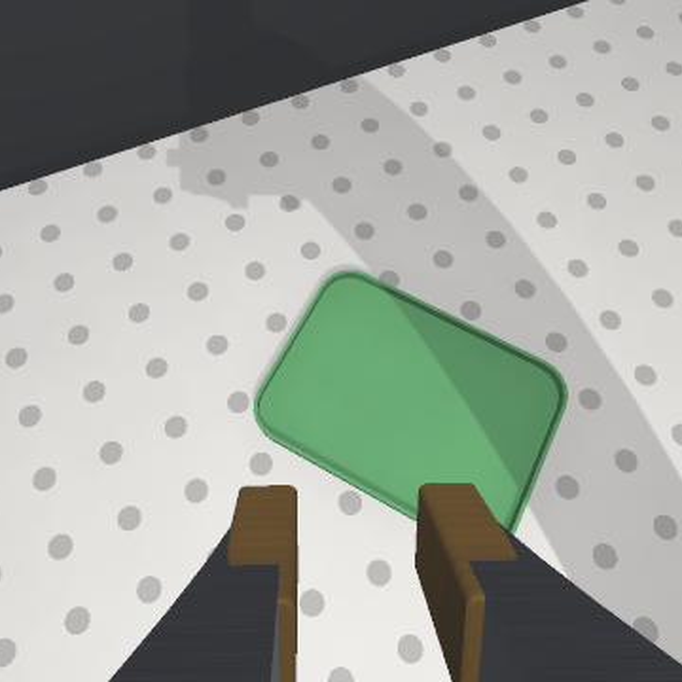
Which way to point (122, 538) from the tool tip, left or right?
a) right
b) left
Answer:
b) left
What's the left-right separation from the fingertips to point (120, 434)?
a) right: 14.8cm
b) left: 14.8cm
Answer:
b) left: 14.8cm
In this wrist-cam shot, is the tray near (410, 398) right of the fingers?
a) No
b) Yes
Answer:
b) Yes
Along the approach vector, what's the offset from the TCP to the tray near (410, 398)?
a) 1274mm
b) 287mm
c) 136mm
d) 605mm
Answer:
b) 287mm
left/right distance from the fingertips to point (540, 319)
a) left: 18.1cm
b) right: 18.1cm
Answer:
b) right: 18.1cm
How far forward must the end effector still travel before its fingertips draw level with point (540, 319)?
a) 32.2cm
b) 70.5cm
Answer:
a) 32.2cm
